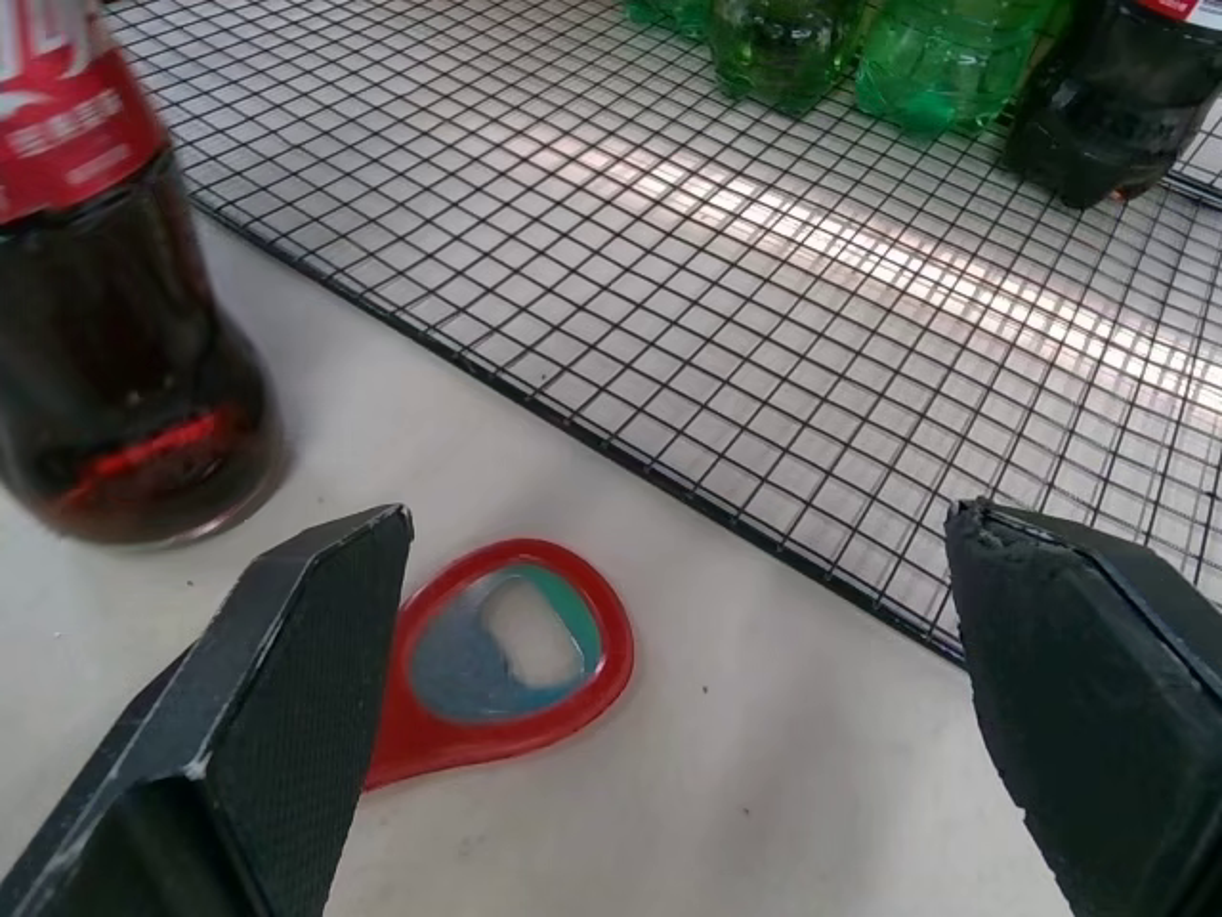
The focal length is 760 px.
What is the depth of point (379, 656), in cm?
8.8
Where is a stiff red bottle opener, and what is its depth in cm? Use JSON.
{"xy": [455, 707], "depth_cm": 15.0}
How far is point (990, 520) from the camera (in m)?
0.09
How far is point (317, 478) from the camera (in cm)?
18.4
